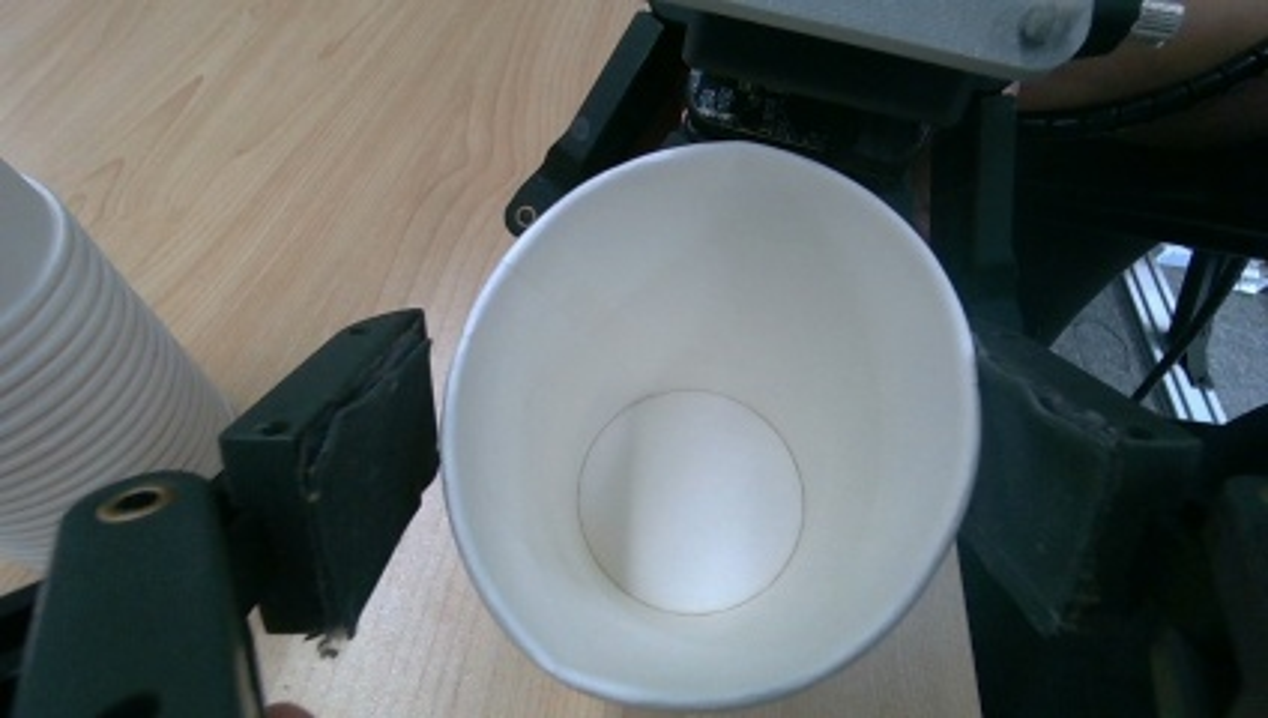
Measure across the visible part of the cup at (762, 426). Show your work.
Physical size ~ 6.7 cm
Edges: (444, 426), (976, 426)
Apparent size = 976 - 444 = 532 px
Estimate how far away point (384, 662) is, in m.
0.192
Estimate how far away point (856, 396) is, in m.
0.097
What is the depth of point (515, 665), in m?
0.194
